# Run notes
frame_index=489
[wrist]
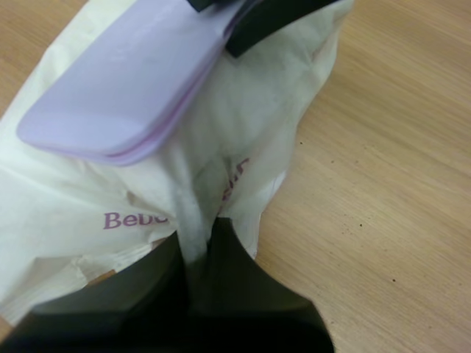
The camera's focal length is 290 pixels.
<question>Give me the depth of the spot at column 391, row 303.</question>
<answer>15.0 cm</answer>
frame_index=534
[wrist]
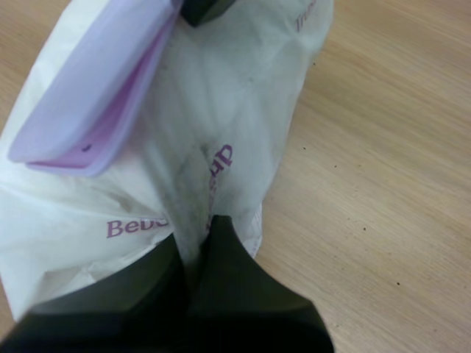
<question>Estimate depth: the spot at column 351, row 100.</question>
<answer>20.2 cm</answer>
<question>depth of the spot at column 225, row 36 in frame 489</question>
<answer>8.6 cm</answer>
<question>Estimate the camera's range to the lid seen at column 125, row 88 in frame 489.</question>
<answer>8.7 cm</answer>
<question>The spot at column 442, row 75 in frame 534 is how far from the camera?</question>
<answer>22.9 cm</answer>
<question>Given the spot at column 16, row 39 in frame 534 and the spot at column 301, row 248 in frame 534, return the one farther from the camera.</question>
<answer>the spot at column 16, row 39 in frame 534</answer>
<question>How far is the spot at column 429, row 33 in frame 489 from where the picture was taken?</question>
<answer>25.7 cm</answer>
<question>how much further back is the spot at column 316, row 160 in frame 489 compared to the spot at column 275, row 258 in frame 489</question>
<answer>3.0 cm</answer>
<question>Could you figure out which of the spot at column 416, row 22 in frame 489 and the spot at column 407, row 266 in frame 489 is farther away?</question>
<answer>the spot at column 416, row 22 in frame 489</answer>
